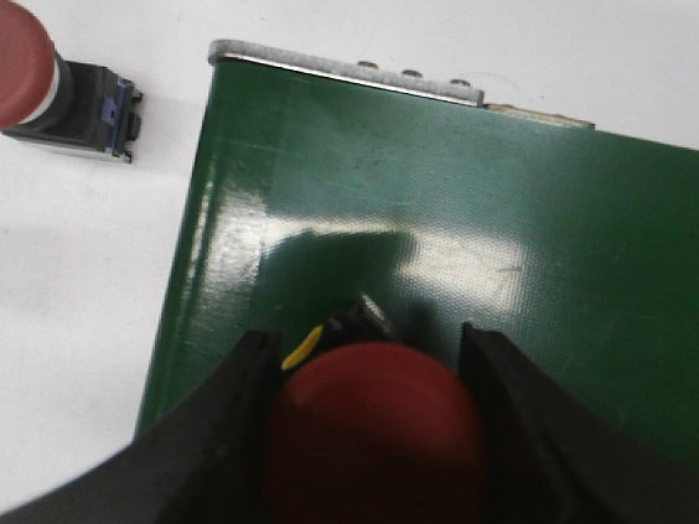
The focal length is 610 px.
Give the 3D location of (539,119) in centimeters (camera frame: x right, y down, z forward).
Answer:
(5.4, -4.1, 17.1)

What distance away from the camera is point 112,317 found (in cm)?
24.2

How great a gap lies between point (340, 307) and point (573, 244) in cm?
6.8

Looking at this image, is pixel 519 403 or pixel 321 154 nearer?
pixel 519 403

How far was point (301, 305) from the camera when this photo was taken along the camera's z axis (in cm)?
17.2

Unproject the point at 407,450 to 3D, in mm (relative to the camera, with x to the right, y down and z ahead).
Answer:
(10, 31, 102)

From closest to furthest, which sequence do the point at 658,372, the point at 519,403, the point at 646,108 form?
the point at 519,403, the point at 658,372, the point at 646,108

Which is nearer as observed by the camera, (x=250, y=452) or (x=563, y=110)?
(x=250, y=452)

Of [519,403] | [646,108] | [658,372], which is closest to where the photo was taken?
[519,403]

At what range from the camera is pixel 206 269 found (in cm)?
17.4

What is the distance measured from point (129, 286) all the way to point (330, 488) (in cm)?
16.5

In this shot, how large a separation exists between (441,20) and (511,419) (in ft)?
0.630

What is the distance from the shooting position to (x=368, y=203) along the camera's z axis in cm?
17.2

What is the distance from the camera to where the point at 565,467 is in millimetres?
78

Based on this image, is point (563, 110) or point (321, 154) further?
point (563, 110)

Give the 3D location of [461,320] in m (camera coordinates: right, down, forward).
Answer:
(0.032, 0.016, 0.171)

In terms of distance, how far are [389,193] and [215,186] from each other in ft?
0.163

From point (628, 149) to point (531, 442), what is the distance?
115mm

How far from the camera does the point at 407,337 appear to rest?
172 millimetres

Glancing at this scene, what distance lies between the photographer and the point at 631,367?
6.68 inches

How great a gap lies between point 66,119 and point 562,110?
0.601ft

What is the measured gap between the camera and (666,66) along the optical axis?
0.788ft

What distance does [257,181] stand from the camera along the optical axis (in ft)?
0.567
